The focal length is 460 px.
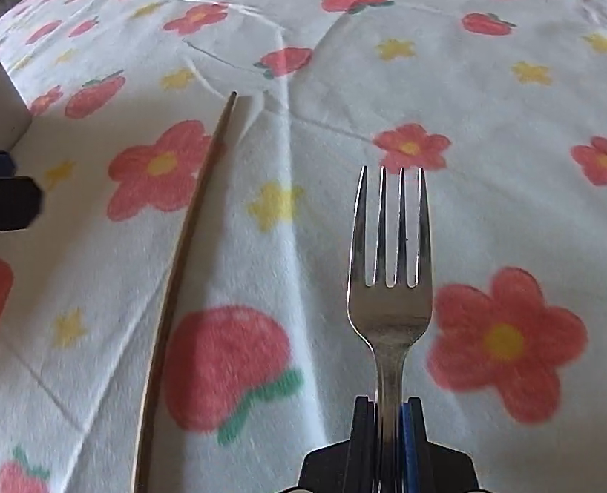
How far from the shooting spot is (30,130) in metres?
0.293

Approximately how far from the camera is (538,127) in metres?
0.200

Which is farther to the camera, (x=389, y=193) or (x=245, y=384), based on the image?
(x=389, y=193)

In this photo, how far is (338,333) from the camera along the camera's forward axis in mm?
155

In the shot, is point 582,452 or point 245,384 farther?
point 245,384

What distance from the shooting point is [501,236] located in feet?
0.546

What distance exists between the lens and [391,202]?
0.178 meters

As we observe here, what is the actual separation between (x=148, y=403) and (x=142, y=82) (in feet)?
0.732

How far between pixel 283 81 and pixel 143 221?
11.2cm

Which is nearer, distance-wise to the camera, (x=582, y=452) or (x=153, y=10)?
(x=582, y=452)

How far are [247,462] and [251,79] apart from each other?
0.689ft

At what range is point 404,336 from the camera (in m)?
0.135

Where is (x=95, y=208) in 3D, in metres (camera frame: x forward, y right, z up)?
(0.220, -0.109, 0.022)

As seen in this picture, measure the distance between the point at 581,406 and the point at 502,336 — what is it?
3.7cm

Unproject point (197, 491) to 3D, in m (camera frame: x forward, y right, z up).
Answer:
(0.132, -0.038, -0.078)

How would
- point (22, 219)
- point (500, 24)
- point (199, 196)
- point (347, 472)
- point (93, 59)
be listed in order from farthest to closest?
point (93, 59), point (500, 24), point (199, 196), point (22, 219), point (347, 472)

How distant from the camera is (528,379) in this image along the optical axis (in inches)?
5.21

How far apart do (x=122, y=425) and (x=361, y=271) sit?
104 mm

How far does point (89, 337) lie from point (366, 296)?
117 millimetres

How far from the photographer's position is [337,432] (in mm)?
136

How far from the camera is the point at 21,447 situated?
0.497ft

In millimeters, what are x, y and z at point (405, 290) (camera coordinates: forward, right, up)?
(144, 33, -14)

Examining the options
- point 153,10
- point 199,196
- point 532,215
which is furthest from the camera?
point 153,10
